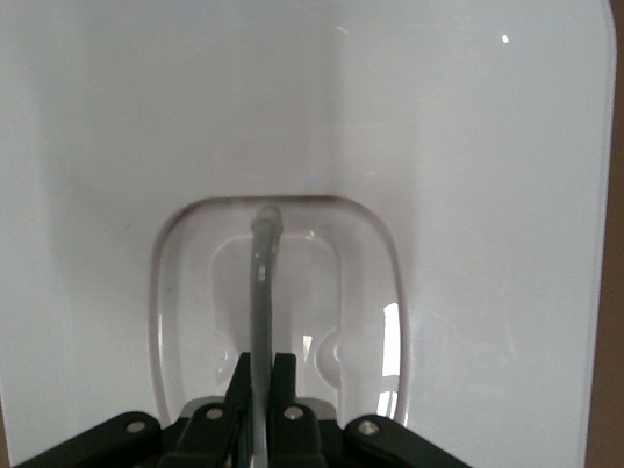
What distance separates the thin upright handle located at <264, 279> from the camera? Roughly is fine. Spell it out. One hundred fifty-six millimetres
Tell me the distance from the camera to the spot at pixel <195, 388>. Roughly is fine. Spell it out. One hundred seventy-seven millimetres
Give me the range from the camera to the spot at pixel <331, 87>. Roughly is fine. Spell it out. One hundred fifty-three millimetres
